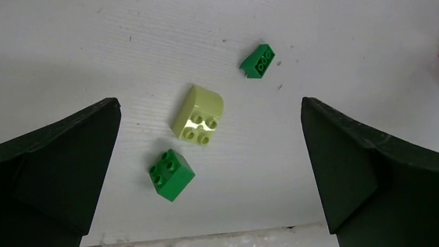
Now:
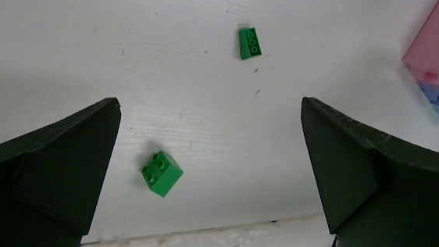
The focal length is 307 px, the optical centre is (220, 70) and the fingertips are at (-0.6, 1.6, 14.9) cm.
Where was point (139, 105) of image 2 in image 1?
[147, 99]
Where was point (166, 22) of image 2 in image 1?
[181, 5]
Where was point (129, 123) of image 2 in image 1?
[135, 118]
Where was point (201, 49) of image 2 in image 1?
[219, 37]
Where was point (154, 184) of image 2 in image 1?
[162, 186]
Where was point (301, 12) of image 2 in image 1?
out of view
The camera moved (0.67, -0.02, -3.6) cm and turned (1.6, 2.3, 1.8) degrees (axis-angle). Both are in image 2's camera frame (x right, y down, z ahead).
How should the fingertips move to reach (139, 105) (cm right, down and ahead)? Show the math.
In image 1: (147, 99)
Lens distortion: small
Corrected for the turn = (147, 99) rotated by (-1.6, -2.3, -1.8) degrees = (135, 111)
Parallax in y = 111 − 105 = 6 px, too small to triangulate
Depth by eye ≈ 30.0 cm
Right of the camera = (x − centre x) × depth ÷ focal length = (139 − 220) × 30.0 ÷ 307 = -7.9 cm
Down from the camera = (y − centre y) × depth ÷ focal length = (105 − 70) × 30.0 ÷ 307 = 3.4 cm
From the fingertips = (right, down, depth) − fingertips = (-7.9, 3.4, 30.0) − (-0.6, 1.6, 14.9) = (-7.3, 1.8, 15.1) cm
Between the fingers? no
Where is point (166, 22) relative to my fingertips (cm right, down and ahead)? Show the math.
In image 1: (181, 5)
Lens distortion: small
Corrected for the turn = (181, 5) rotated by (-1.6, -2.3, -1.8) degrees = (167, 15)
Parallax in y = 15 − 22 = -7 px, too small to triangulate
Depth by eye ≈ 29.3 cm
Right of the camera = (x − centre x) × depth ÷ focal length = (166 − 220) × 29.3 ÷ 307 = -5.2 cm
Down from the camera = (y − centre y) × depth ÷ focal length = (22 − 70) × 29.3 ÷ 307 = -4.6 cm
From the fingertips = (right, down, depth) − fingertips = (-5.2, -4.6, 29.3) − (-0.6, 1.6, 14.9) = (-4.6, -6.2, 14.4) cm
Between the fingers? no
